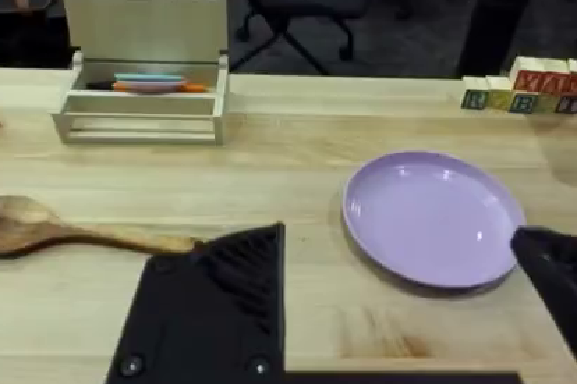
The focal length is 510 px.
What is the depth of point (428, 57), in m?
2.419
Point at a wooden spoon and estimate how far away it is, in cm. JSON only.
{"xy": [9, 227], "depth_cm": 48.8}
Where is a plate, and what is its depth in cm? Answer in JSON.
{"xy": [434, 214], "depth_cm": 51.9}
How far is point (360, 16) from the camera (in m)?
1.761
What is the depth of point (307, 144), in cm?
59.5
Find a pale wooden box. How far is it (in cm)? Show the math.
Location: (142, 34)
Edges: (80, 52), (225, 57)
Size in pixels = sqrt((225 - 80)^2 + (57 - 52)^2) = 145 px
Physical size ≈ 17.6 cm
Depth = focal length * physical size / size in pixels = 510 * 17.6 / 145 = 61.9 cm
